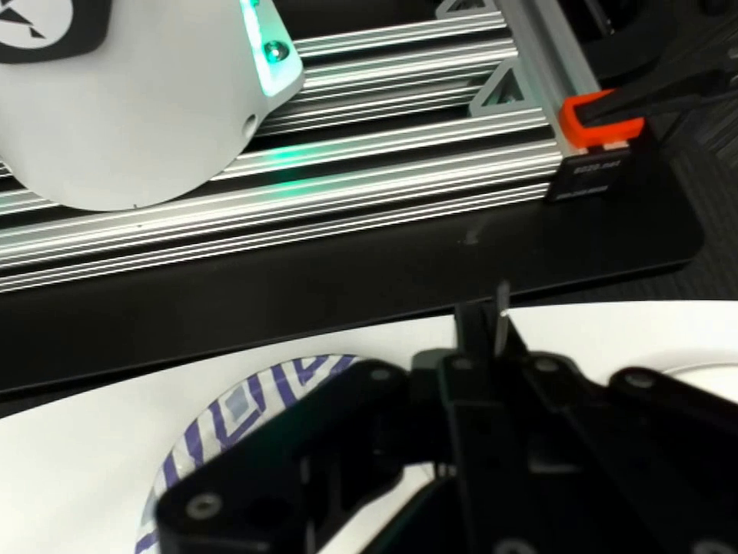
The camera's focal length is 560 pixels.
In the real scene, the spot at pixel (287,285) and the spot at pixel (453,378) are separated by 19 centimetres, point to point.
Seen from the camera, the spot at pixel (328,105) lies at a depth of 33 centimetres.
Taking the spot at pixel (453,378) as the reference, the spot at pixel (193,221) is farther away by 16 centimetres.
